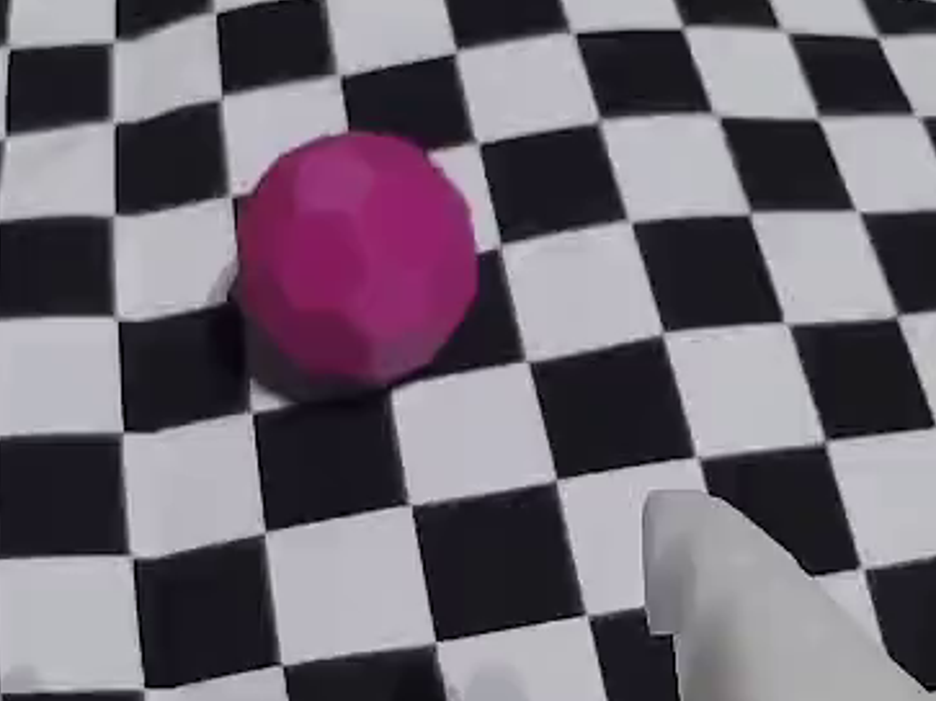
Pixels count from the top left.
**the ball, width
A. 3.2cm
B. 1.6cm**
A

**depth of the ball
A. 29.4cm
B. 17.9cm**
B

